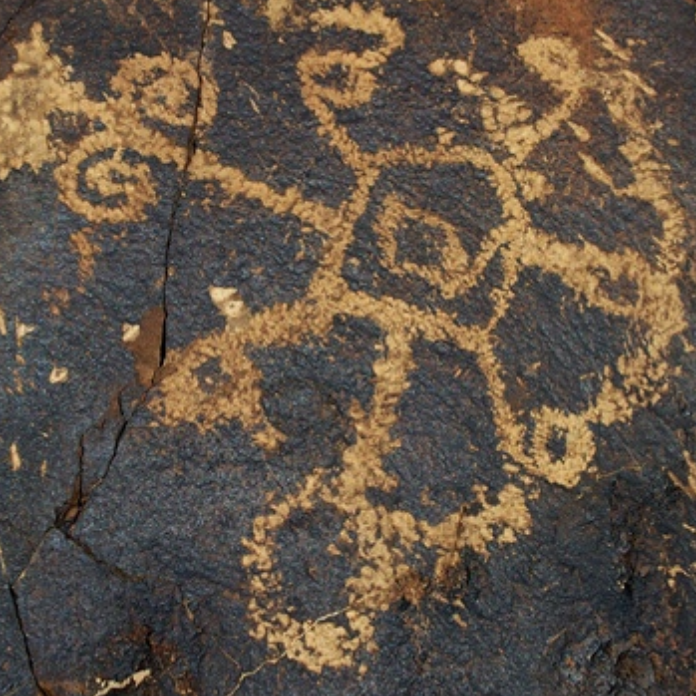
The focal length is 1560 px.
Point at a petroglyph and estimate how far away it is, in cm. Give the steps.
Location: (405, 262)
Edges: (268, 16), (531, 525)
Size in pixels = sqrt((531 - 268)^2 + (525 - 16)^2) = 573 px
Physical size: about 16.1 cm
Distance from the camera = focal length * physical size / size in pixels = 1560 * 16.1 / 573 = 43.8 cm
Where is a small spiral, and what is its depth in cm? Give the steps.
Location: (106, 180)
Edges: (64, 162), (152, 202)
Size in pixels = sqrt((152 - 64)^2 + (202 - 162)^2) = 97 px
Physical size: about 2.7 cm
Distance from the camera = focal length * physical size / size in pixels = 1560 * 2.7 / 97 = 43.4 cm
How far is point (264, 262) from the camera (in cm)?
43.2
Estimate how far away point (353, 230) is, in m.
0.436
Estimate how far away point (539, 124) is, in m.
0.448
